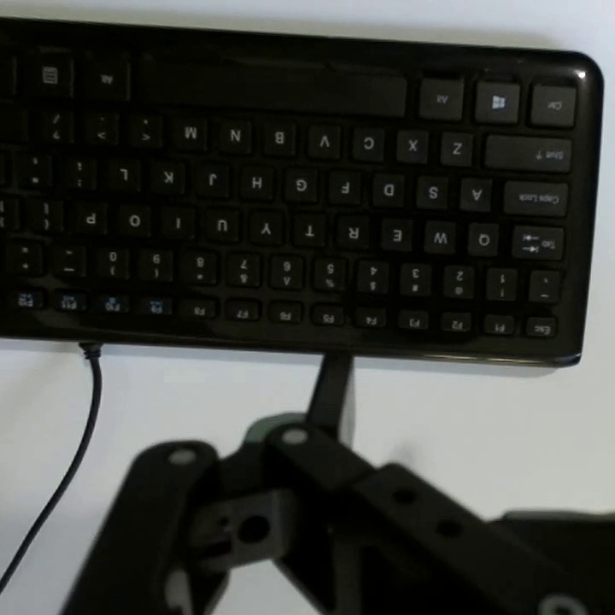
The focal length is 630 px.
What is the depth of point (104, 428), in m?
0.31
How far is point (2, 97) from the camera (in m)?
0.27
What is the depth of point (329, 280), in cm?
27.7
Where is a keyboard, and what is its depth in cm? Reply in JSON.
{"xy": [136, 184], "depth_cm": 27.1}
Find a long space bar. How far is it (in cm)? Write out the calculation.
Pixel: (299, 90)
Opposite edges: (140, 79), (406, 96)
Size in the image = √((406 − 140)² + (96 − 79)²) = 267 px
Actual size ≈ 11.3 cm
Depth = focal length × actual size ÷ size in the image = 630 × 11.3 ÷ 267 = 26.7 cm
